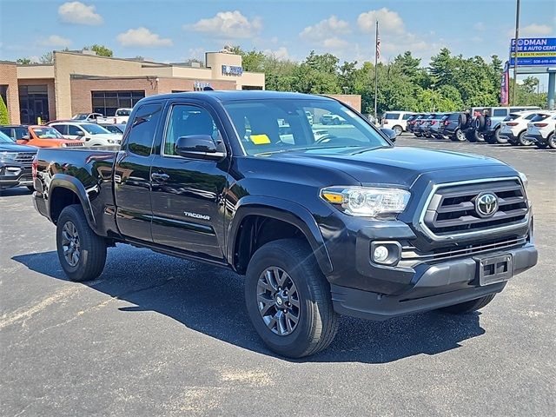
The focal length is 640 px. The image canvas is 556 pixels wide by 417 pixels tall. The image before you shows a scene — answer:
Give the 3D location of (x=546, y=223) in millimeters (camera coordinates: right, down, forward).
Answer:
(4350, 246, 10414)

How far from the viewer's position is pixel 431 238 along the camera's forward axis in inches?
167

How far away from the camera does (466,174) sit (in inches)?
179

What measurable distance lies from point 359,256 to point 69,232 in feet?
13.9

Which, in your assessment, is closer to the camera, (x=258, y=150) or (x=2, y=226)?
(x=258, y=150)

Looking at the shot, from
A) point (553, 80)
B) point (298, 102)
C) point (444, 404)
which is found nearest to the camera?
point (444, 404)

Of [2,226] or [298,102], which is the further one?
[2,226]

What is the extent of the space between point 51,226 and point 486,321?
26.5ft

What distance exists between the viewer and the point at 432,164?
466cm

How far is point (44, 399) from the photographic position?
4184 millimetres

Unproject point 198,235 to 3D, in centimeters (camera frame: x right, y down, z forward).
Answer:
(-69, 24, 557)

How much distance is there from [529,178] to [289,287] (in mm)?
14131

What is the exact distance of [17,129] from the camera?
21.9 m

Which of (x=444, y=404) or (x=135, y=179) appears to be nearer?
(x=444, y=404)

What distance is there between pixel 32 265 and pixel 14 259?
55 centimetres

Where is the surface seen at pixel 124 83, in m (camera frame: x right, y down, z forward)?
(-13.01, -10.58, 54.62)

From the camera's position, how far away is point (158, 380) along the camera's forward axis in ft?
14.5

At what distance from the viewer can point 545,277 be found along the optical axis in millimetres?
7016

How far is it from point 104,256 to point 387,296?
3.88 m

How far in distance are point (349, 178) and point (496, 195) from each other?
43.3 inches

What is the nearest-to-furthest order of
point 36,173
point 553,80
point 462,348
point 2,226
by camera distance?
point 462,348, point 36,173, point 2,226, point 553,80

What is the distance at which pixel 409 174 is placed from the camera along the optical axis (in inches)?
174

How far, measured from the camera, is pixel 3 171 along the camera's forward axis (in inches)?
616
